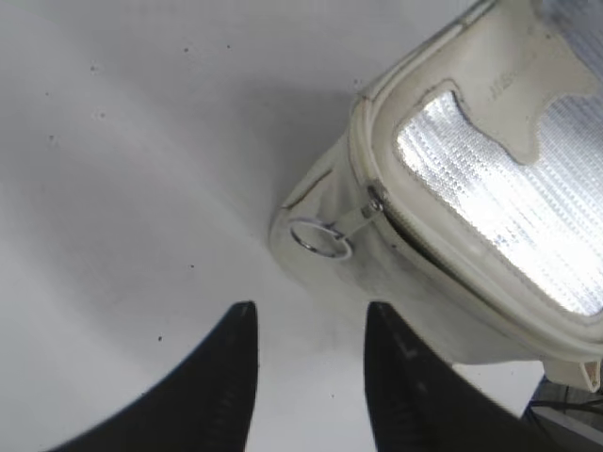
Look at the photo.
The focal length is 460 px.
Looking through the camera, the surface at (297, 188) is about 0.296 m away.
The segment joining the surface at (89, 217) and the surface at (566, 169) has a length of 0.240 m.
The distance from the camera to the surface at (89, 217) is 0.261 m.
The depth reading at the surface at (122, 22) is 0.297 m.
